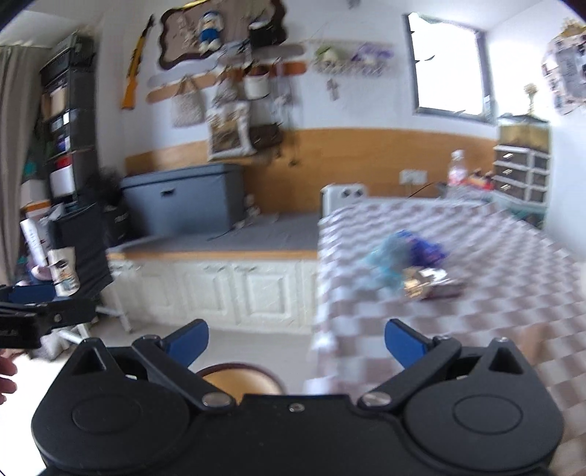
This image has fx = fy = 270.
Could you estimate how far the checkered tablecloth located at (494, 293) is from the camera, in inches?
14.4 inches

